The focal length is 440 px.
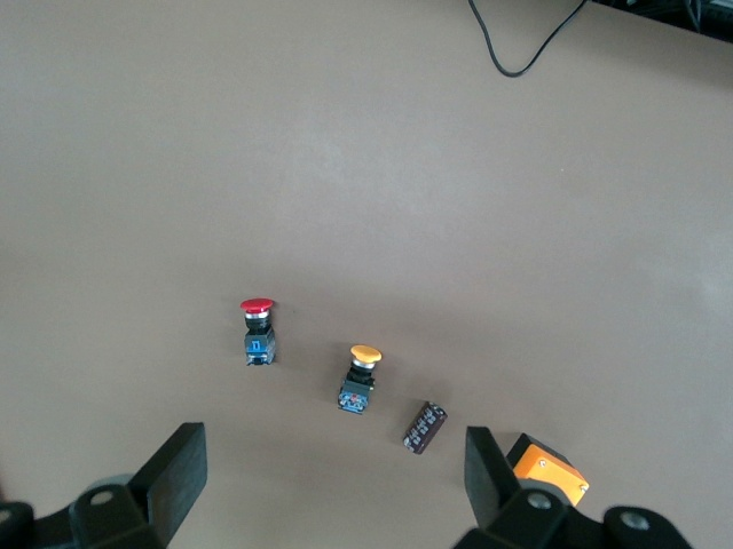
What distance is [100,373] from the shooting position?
0.58 m

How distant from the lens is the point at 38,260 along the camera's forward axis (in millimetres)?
564

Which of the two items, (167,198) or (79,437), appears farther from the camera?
(79,437)

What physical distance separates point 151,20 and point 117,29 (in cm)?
4.4

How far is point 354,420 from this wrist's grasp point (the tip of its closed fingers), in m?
0.44

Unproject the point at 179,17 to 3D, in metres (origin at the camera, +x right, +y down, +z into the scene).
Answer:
(-0.229, -0.312, 0.529)

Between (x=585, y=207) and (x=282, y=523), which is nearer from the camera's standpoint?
(x=585, y=207)

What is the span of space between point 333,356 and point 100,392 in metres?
0.32

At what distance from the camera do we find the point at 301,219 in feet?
1.82

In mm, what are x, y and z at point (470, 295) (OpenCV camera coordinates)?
(128, 25, 562)

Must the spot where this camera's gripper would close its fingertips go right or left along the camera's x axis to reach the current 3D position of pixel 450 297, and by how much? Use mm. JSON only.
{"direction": "right", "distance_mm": 114}

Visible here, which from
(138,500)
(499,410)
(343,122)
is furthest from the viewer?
(499,410)

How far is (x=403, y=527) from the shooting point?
599 millimetres

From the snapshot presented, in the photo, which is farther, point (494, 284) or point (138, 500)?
point (494, 284)

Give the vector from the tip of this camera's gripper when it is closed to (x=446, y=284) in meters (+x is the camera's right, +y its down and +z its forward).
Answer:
(0.108, -0.050, 0.397)

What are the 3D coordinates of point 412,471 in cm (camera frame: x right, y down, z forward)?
(5.8, 26.1, 58.9)

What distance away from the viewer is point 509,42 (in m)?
0.53

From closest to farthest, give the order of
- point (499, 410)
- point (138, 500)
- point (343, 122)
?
1. point (138, 500)
2. point (343, 122)
3. point (499, 410)

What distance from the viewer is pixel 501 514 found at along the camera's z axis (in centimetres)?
10.2

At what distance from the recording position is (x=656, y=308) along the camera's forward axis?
0.56m

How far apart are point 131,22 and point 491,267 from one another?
0.53 meters

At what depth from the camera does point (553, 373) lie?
572mm

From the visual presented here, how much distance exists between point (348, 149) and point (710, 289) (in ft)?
1.61

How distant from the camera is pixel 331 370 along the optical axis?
576 mm

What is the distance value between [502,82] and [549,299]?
27.3 cm

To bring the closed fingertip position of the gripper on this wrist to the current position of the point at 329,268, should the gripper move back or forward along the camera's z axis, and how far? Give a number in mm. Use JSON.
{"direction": "forward", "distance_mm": 397}

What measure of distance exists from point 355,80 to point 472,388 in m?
0.41
